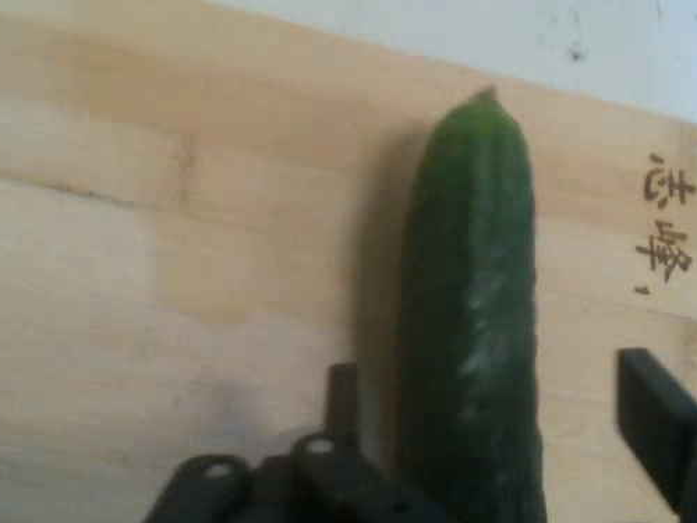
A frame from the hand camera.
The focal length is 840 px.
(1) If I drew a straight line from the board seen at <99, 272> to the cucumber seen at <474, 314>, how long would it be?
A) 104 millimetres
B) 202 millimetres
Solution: A)
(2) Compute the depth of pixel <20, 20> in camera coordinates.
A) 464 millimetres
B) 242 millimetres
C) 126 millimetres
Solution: B)
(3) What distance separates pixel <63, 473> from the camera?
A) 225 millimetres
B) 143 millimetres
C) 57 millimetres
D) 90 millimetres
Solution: A)
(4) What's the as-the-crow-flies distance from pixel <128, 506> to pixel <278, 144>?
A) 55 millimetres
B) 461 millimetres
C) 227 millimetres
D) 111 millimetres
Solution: D)
